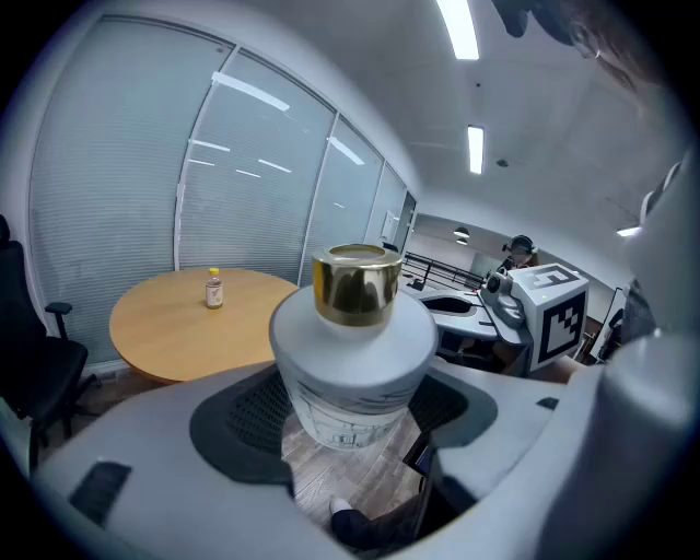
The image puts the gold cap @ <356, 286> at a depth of 4.3 centimeters.
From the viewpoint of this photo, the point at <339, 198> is 177.7 centimeters away.
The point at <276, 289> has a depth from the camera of 96.1 centimeters.
